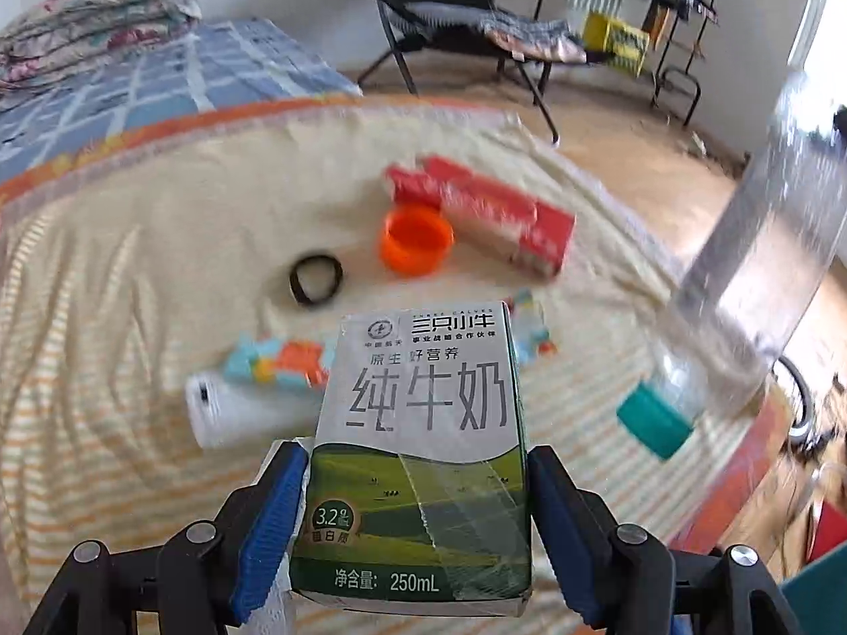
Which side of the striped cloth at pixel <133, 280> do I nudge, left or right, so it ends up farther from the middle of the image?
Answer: Right.
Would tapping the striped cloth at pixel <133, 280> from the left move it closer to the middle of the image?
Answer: Yes.
